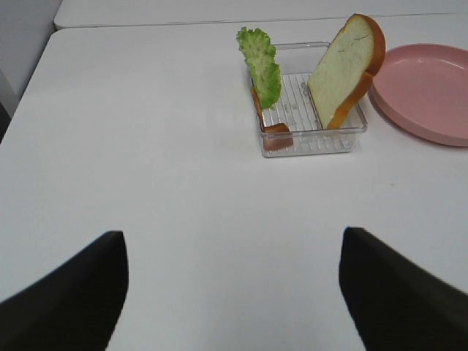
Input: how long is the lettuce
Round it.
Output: 4 inches.
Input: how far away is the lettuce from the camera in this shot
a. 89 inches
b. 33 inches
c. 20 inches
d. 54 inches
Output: c.
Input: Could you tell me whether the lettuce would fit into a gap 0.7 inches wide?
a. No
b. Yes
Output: a.
